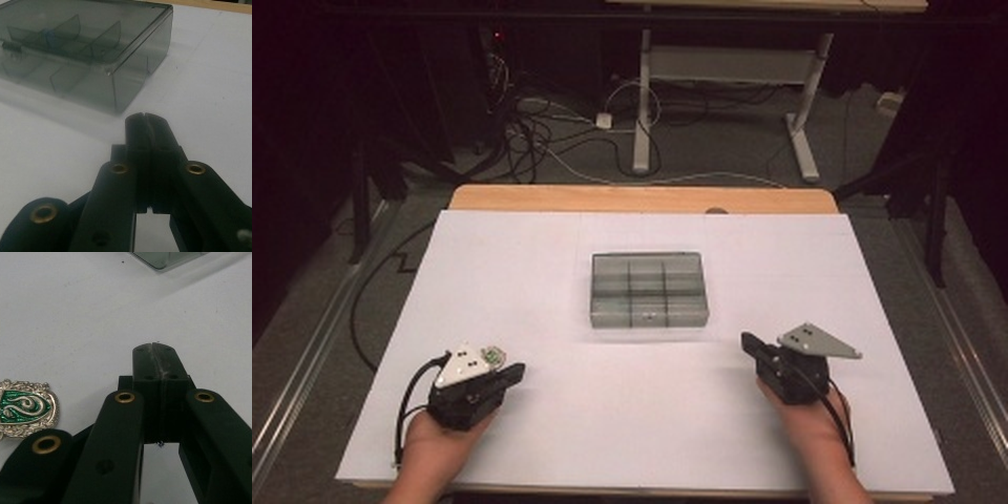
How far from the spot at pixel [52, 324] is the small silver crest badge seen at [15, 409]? Roughly 7.0cm
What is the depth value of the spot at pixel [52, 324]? Roughly 16.2cm
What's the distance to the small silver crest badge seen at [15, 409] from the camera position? Roughly 11.6cm
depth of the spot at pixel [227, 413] Roughly 6.9cm
